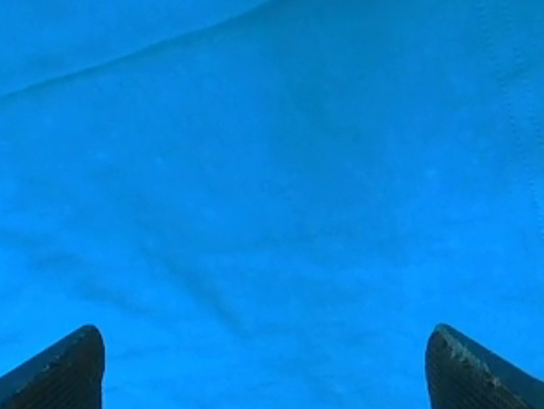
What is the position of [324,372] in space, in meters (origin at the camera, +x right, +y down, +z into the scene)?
(0.020, 0.063, 0.255)

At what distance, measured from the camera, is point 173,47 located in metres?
0.23

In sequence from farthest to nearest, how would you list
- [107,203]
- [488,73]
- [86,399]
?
[107,203] → [488,73] → [86,399]

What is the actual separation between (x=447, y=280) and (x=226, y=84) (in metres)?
0.10

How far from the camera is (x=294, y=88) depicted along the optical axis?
22.6 centimetres

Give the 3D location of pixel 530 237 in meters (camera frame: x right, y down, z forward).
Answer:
(0.087, 0.011, 0.232)

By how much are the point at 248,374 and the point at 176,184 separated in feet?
0.26

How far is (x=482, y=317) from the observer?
0.24 m

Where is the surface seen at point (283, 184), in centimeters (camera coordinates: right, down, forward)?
(0.4, -0.7, 23.6)

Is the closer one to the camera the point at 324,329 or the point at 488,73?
the point at 488,73

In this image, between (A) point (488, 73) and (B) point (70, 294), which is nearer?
(A) point (488, 73)

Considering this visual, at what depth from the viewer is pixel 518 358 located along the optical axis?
24.5 centimetres

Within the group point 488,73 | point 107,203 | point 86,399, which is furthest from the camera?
point 107,203

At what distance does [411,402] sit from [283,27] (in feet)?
0.47

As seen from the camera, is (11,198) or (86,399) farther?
(11,198)

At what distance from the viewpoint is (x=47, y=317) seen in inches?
10.30

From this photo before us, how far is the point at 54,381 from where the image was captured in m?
0.11

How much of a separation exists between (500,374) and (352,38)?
0.448 ft

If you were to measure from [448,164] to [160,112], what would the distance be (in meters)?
0.10

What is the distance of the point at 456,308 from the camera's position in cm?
24.2

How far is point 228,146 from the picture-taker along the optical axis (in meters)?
0.23

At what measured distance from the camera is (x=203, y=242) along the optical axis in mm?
246

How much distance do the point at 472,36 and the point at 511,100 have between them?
24 mm
